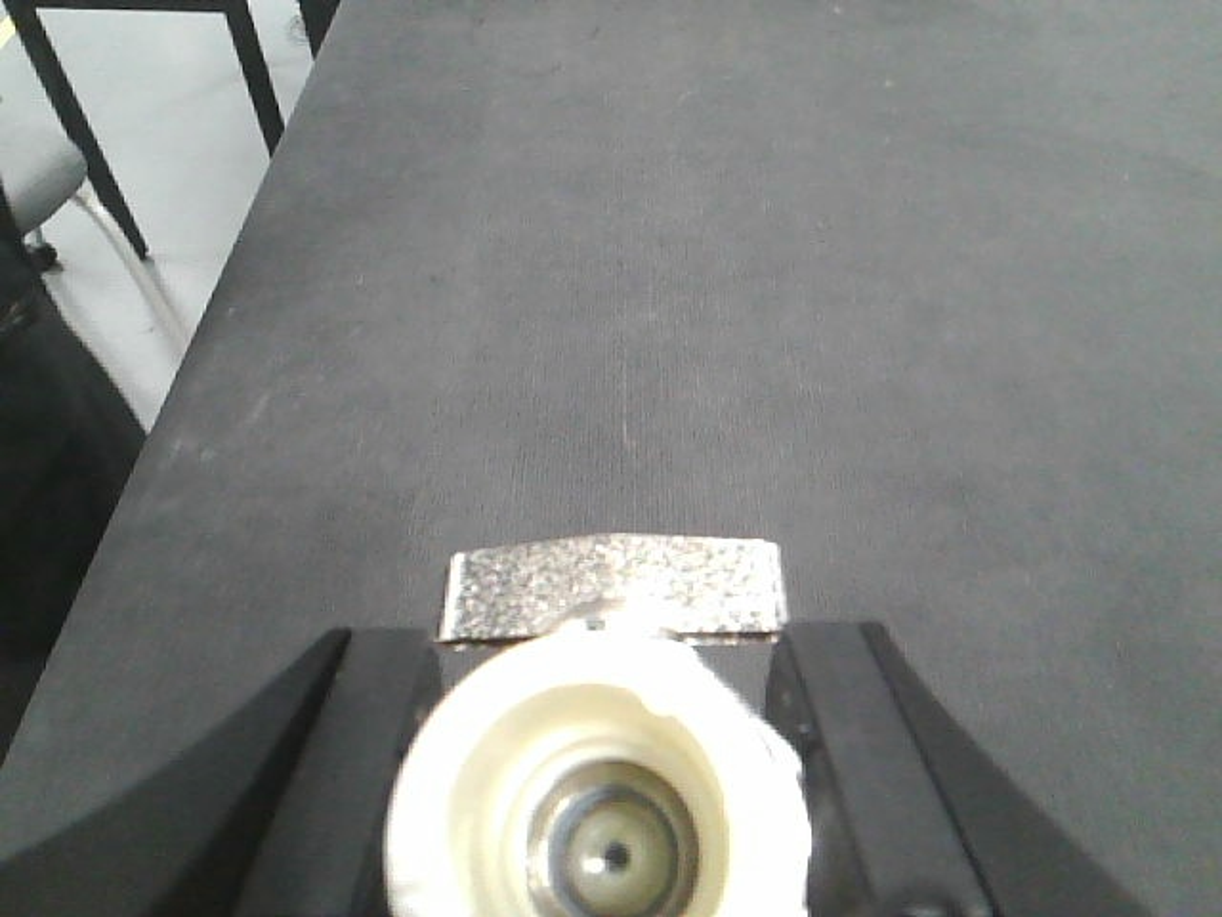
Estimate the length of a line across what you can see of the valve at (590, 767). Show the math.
True span: about 3.9 cm
Endpoints: (400, 767), (800, 767)
Apparent span = 800 - 400 = 400 px
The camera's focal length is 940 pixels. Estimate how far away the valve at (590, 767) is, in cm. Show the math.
Depth = focal length * true span / apparent span = 940 * 3.9 / 400 = 9.2 cm
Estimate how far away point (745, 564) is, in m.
0.124
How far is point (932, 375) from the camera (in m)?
0.460
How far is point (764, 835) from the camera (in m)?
0.085
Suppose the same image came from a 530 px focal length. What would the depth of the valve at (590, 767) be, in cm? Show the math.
Depth = focal length * true span / apparent span = 530 * 3.9 / 400 = 5.2 cm
